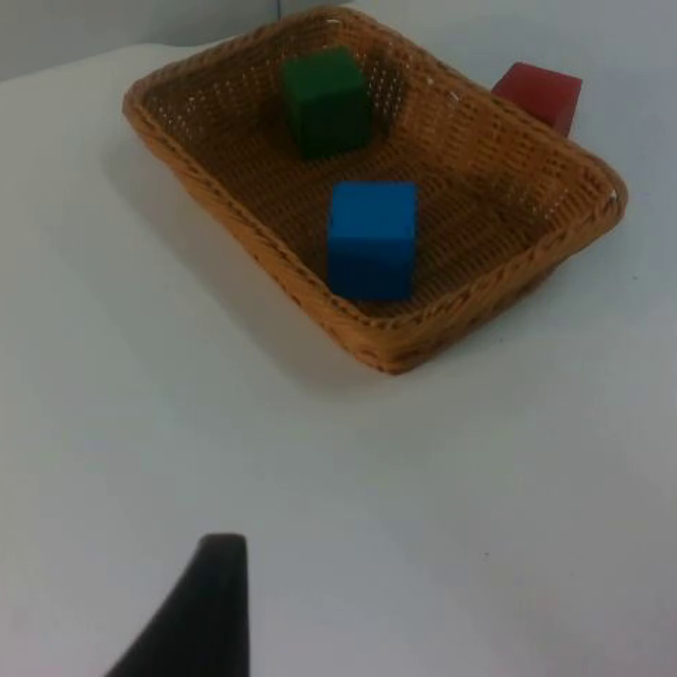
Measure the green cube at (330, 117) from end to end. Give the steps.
True span ~ 6.8 cm
Edges: (316, 53), (339, 152)
Apparent span = sqrt((339 - 316)**2 + (152 - 53)**2) = 102 px
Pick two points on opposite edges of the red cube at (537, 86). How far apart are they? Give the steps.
True span ~ 5.2 cm
Edges: (509, 69), (574, 109)
Apparent span = sqrt((574 - 509)**2 + (109 - 69)**2) = 76 px
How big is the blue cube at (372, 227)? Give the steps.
True span ~ 6.9 cm
Edges: (372, 182), (372, 299)
Apparent span = 299 - 182 = 117 px
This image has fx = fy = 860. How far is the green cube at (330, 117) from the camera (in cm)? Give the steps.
Distance from the camera = focal length * true span / apparent span = 860 * 6.8 / 102 = 57.3 cm
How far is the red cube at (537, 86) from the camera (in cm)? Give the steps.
Distance from the camera = focal length * true span / apparent span = 860 * 5.2 / 76 = 58.8 cm
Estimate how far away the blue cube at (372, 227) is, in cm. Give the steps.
Distance from the camera = focal length * true span / apparent span = 860 * 6.9 / 117 = 50.7 cm
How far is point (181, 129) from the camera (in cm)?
61.0
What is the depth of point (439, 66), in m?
0.579
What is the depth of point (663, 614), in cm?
39.9
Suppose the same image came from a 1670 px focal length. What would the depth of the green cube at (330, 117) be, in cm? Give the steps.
Distance from the camera = focal length * true span / apparent span = 1670 * 6.8 / 102 = 111.3 cm
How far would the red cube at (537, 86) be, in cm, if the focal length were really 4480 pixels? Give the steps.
Distance from the camera = focal length * true span / apparent span = 4480 * 5.2 / 76 = 306.5 cm
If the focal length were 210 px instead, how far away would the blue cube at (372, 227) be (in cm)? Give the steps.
Distance from the camera = focal length * true span / apparent span = 210 * 6.9 / 117 = 12.4 cm
